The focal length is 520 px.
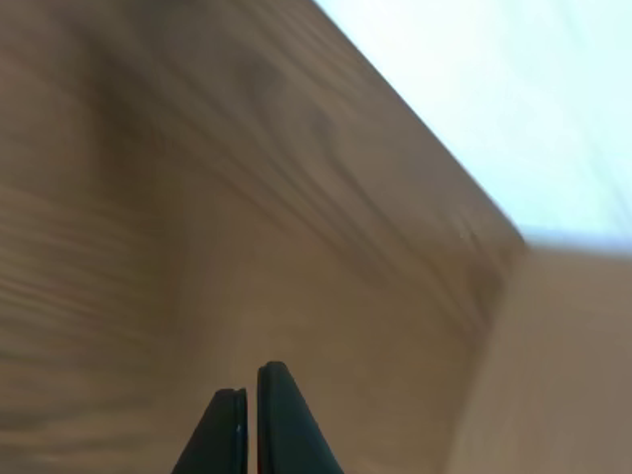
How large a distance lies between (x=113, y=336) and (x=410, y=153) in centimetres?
31.9

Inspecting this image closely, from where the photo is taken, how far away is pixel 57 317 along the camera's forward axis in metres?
0.27

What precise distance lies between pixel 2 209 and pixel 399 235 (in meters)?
0.35

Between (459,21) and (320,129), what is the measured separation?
120 mm

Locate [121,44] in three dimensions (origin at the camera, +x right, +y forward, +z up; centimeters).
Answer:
(-11.0, 28.1, 10.9)

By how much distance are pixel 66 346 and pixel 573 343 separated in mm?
552

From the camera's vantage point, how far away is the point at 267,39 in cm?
35.7

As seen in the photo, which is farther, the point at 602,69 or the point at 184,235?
the point at 602,69

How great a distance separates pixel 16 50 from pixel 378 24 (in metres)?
0.25

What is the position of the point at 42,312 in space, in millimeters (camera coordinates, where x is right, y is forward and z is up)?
(-149, 267, -41)

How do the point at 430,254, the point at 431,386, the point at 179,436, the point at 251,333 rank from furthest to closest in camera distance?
1. the point at 431,386
2. the point at 430,254
3. the point at 251,333
4. the point at 179,436

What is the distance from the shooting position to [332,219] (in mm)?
432

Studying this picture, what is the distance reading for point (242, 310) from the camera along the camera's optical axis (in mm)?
373

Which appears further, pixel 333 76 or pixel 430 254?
pixel 430 254

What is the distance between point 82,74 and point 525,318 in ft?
1.88

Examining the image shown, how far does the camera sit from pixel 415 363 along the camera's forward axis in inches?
21.86

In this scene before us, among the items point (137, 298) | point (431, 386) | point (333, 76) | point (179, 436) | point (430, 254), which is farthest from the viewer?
point (431, 386)

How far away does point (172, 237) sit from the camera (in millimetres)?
323

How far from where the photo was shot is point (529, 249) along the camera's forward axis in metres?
0.69

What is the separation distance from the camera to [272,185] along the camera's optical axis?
37.9 centimetres

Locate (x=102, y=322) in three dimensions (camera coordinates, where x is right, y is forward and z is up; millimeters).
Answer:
(-126, 294, -50)

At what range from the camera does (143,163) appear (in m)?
0.30
